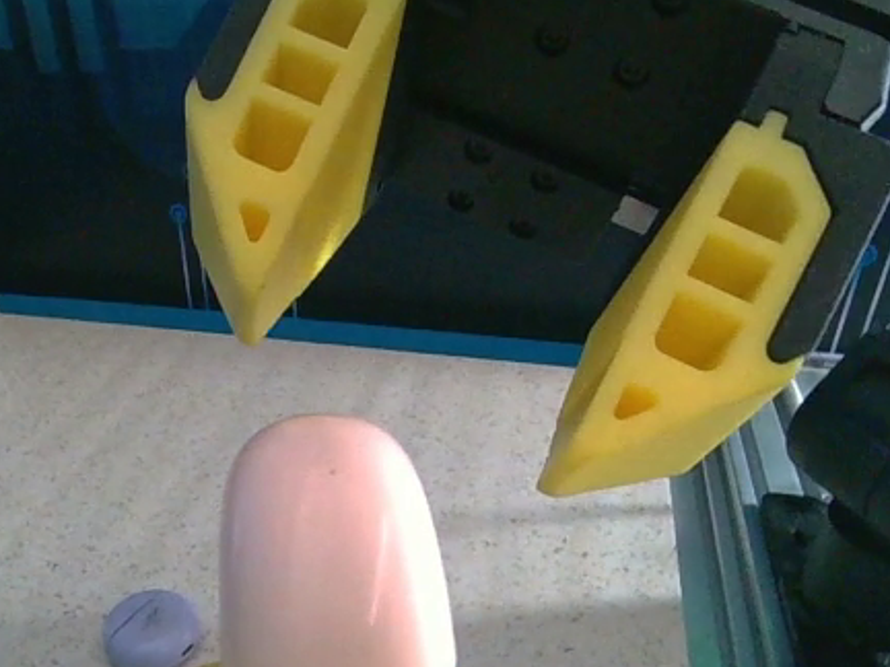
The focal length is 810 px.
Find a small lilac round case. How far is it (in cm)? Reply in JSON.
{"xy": [153, 630], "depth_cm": 40.7}
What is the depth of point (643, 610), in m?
0.429
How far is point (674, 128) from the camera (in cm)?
15.3
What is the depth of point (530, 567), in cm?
46.2
